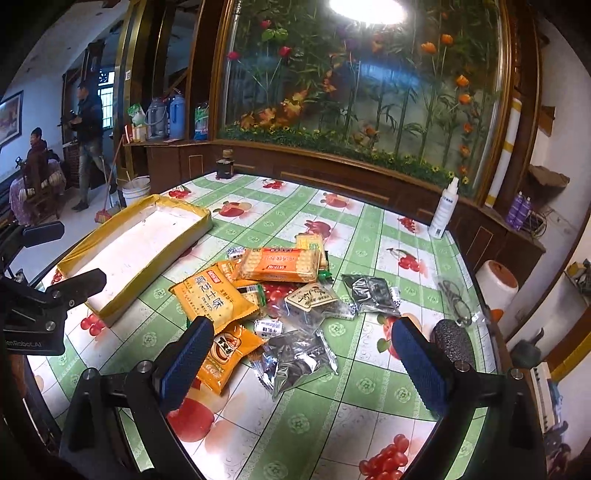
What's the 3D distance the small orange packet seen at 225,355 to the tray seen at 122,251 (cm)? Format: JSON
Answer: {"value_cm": 31.1}
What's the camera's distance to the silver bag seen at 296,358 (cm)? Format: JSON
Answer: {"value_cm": 21.9}
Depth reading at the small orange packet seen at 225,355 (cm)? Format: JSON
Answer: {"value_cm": 21.9}
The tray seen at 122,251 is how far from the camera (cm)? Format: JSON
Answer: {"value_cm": 33.8}
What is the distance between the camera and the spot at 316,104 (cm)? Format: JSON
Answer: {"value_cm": 110.9}
